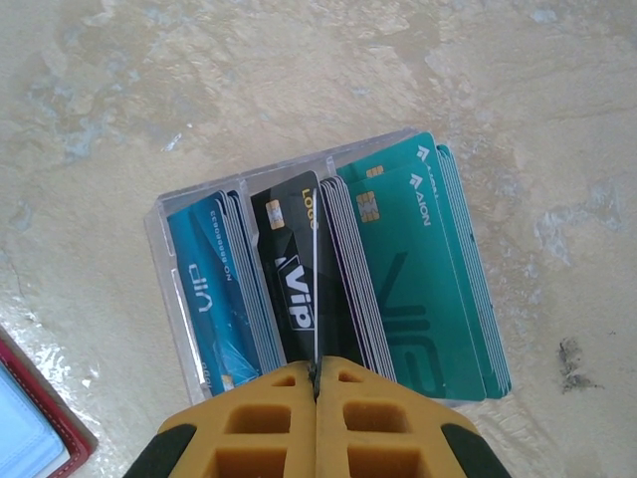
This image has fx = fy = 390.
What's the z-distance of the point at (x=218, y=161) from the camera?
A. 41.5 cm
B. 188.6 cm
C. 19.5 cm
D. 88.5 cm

C

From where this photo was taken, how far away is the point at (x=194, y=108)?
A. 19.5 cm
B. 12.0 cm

A

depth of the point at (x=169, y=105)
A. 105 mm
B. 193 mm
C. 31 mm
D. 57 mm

B

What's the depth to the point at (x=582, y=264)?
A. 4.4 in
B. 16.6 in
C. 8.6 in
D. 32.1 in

C

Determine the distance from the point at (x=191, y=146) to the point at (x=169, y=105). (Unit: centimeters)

2.3 cm

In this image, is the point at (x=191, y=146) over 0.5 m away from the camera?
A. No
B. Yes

A

